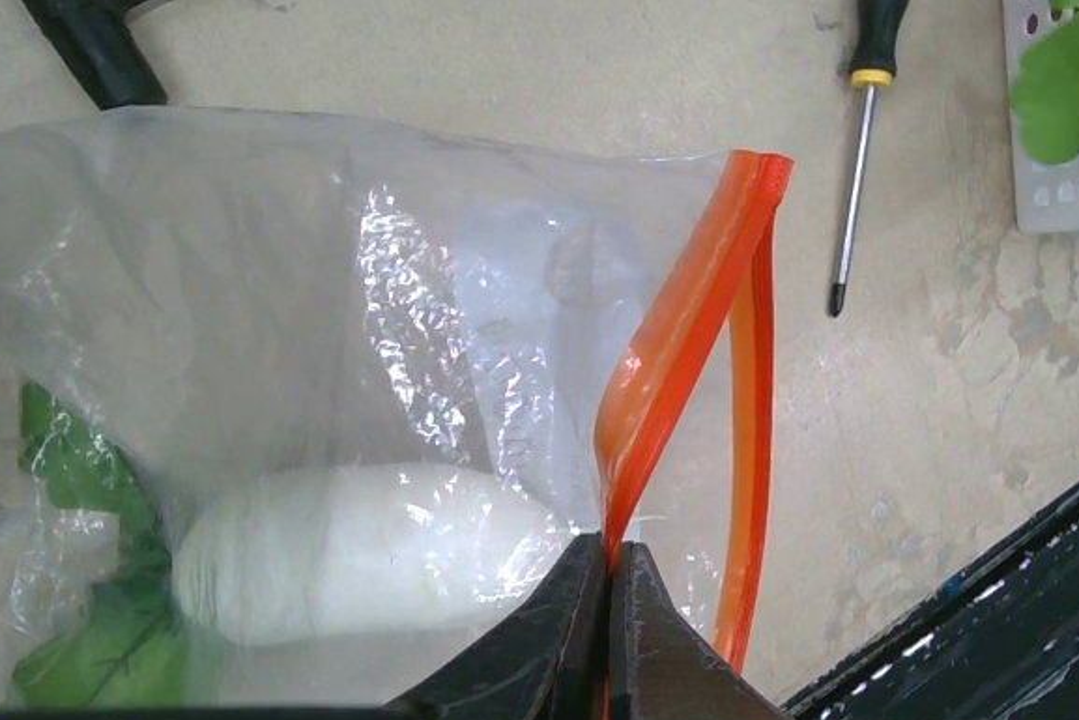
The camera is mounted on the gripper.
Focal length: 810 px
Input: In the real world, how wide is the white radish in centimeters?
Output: about 6.6cm
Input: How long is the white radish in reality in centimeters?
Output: about 15.4cm
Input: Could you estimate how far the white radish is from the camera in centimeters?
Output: about 31.6cm
